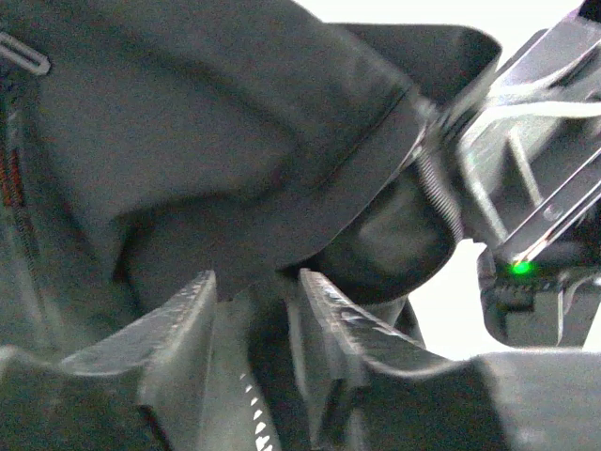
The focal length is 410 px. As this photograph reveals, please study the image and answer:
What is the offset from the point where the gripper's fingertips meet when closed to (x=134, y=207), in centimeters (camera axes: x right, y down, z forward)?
(-6.1, -2.9, 3.1)

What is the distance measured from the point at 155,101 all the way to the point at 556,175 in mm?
172

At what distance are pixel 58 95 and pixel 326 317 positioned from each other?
163 millimetres

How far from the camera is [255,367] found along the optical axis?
278 mm

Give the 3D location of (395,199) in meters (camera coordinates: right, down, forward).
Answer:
(0.038, -0.010, 0.166)

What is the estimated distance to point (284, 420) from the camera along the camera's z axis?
0.27 metres

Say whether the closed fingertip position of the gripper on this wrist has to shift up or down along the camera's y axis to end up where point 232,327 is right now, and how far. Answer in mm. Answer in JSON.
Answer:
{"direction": "down", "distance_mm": 51}

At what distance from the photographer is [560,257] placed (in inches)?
10.63

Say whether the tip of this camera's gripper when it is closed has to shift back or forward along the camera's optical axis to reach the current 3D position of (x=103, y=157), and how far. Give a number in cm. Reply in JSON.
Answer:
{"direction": "forward", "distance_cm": 2.9}

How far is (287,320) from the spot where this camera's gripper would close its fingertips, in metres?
0.16

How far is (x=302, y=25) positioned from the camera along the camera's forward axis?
0.12 m

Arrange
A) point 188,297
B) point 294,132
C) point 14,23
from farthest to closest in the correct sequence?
1. point 14,23
2. point 294,132
3. point 188,297

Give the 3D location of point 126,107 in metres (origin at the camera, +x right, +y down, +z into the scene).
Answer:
(-0.074, -0.050, 0.165)

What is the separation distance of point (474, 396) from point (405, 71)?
10.6 centimetres

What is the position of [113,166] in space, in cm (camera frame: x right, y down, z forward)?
(-8.5, -2.7, 17.7)

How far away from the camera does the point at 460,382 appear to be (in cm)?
4.0

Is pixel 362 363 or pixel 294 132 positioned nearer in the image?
pixel 362 363

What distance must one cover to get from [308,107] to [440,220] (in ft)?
0.24

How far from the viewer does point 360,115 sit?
12.6 centimetres

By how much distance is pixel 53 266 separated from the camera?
0.669ft

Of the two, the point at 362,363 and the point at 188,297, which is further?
the point at 188,297

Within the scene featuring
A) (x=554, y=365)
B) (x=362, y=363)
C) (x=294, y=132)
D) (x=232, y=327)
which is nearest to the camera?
(x=554, y=365)

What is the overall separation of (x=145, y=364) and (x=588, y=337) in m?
0.31

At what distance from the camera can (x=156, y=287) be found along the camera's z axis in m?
0.21

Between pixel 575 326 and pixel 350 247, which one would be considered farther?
pixel 575 326

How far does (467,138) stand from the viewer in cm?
13.3
